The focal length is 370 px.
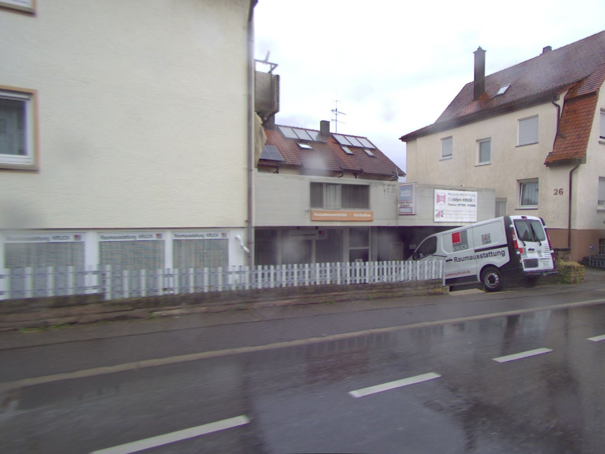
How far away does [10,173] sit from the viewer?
7253mm

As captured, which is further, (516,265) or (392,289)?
(516,265)

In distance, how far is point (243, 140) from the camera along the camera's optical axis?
29.8ft

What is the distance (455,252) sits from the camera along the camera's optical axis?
10909 mm

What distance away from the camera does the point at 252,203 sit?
918 cm

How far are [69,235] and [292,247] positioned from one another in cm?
604

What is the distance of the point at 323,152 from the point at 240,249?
2211 cm

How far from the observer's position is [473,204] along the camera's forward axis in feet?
41.1

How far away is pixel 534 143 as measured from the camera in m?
16.1

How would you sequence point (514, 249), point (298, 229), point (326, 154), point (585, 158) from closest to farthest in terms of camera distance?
point (514, 249) < point (298, 229) < point (585, 158) < point (326, 154)

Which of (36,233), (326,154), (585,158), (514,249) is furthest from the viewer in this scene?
(326,154)

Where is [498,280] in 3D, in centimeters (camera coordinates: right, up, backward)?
(527, -138, -967)

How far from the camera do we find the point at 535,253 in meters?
9.73

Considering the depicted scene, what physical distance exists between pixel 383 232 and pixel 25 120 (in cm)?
1044

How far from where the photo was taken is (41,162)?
7.47 m

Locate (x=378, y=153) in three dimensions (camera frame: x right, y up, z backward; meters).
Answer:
(6.92, 6.45, -33.62)

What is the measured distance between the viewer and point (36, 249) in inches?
299

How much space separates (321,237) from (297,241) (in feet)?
3.00

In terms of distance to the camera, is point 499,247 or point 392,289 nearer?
point 392,289

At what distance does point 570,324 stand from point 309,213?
12.5m

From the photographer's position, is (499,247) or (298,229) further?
(298,229)

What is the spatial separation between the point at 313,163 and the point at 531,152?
14979 mm

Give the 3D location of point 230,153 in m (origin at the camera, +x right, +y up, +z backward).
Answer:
(-1.70, 1.66, -8.94)
